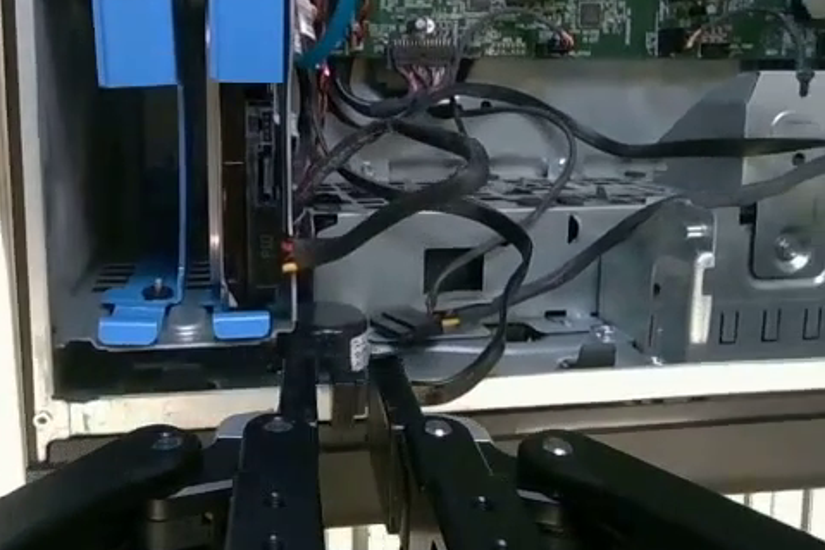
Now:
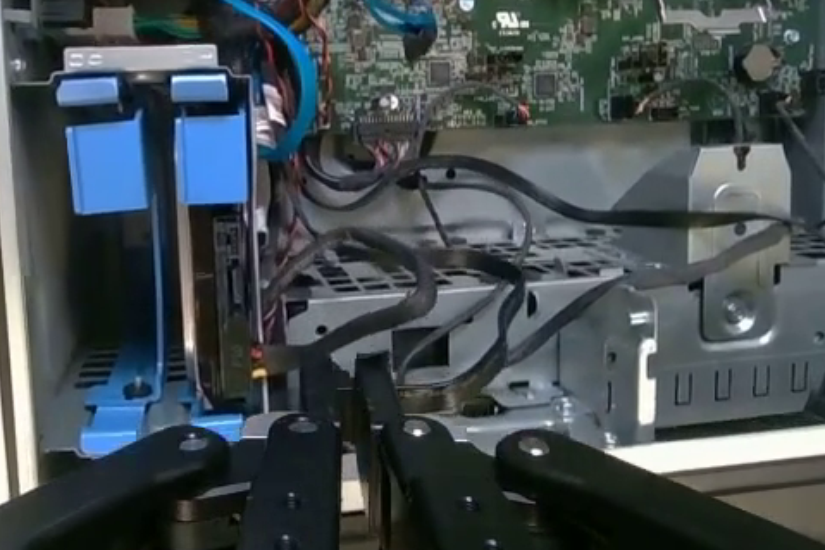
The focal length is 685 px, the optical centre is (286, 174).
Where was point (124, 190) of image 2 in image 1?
[152, 66]
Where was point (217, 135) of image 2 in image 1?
[254, 7]
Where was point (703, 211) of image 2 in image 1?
[760, 137]
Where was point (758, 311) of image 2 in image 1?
[813, 249]
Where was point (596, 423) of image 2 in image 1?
[639, 350]
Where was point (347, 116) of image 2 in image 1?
[380, 39]
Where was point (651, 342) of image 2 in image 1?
[709, 256]
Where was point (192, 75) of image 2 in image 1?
out of view
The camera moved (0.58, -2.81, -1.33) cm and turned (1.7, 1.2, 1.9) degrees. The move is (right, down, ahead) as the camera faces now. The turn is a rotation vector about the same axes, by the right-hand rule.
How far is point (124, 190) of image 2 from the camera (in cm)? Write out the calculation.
Same point in image 1: (152, 66)
Lens distortion: small
Corrected for the turn = (152, 66) rotated by (-1.7, -1.2, -1.9) degrees = (134, 91)
Disparity in y = 91 - 190 = -99 px
Pixels from centre = 91 - 174 = -83 px
Depth = (focal length * move down - pixels from centre * move ahead) / disparity = (685 * (-2.81) - (-83) * (-1.33)) / (-99) = (-1924.85 - 110.39) / (-99) = -2035.24 / (-99) = 20.6 cm
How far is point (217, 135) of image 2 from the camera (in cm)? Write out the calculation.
Same point in image 1: (254, 7)
Lens distortion: small
Corrected for the turn = (254, 7) rotated by (-1.7, -1.2, -1.9) degrees = (235, 30)
Disparity in y = 30 - 135 = -105 px
Pixels from centre = 30 - 174 = -144 px
Depth = (focal length * move down - pixels from centre * move ahead) / disparity = (685 * (-2.81) - (-144) * (-1.33)) / (-105) = (-1924.85 - 191.52) / (-105) = -2116.37 / (-105) = 20.2 cm
